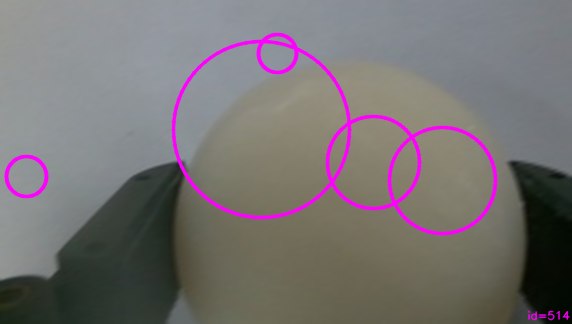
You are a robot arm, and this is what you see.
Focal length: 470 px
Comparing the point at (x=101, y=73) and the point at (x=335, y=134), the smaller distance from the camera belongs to the point at (x=335, y=134).
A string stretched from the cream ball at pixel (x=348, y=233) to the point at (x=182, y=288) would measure 3 centimetres.
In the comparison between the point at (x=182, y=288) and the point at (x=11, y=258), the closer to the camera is the point at (x=182, y=288).
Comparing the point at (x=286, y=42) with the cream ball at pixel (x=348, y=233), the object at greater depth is the point at (x=286, y=42).
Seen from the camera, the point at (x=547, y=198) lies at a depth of 8 centimetres.
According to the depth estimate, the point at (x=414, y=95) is 7 centimetres from the camera.
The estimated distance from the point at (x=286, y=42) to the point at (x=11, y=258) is 10 centimetres.
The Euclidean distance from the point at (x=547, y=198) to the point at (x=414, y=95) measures 3 centimetres.
